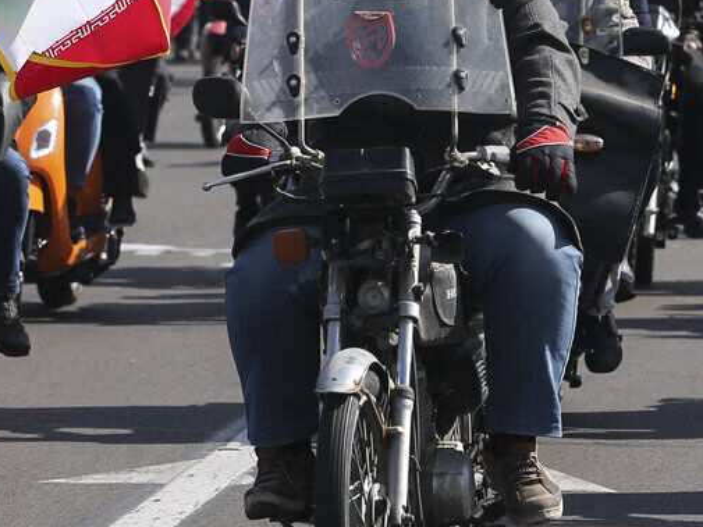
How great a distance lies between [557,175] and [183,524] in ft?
9.36

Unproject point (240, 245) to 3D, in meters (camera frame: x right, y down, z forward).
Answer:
(-0.24, -0.04, 11.61)

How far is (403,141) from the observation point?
463 inches

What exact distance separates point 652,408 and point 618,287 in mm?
1105

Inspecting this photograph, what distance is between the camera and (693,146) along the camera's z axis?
26214mm

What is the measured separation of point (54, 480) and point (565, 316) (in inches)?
165

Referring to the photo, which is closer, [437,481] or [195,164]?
[437,481]

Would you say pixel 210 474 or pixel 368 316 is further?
pixel 210 474

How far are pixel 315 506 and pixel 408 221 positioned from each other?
828 millimetres

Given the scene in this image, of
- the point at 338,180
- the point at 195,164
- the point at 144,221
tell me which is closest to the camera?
the point at 338,180

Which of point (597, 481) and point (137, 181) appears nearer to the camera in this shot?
point (597, 481)

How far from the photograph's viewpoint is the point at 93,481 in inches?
614

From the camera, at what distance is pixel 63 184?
69.4 ft

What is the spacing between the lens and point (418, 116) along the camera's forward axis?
38.6 feet

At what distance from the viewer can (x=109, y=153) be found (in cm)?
2257

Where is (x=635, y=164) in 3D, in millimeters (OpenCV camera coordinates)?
(816, -284, 15647)

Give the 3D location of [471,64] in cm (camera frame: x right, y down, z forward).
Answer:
(26, -43, 1173)

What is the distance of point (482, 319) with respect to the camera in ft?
38.4

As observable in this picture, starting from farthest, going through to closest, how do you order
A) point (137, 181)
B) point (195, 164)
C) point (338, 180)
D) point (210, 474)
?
point (195, 164), point (137, 181), point (210, 474), point (338, 180)

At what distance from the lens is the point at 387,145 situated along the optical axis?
1172 centimetres

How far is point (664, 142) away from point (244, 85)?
1224cm

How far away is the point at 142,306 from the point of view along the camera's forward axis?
2355cm

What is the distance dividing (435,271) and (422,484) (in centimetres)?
45
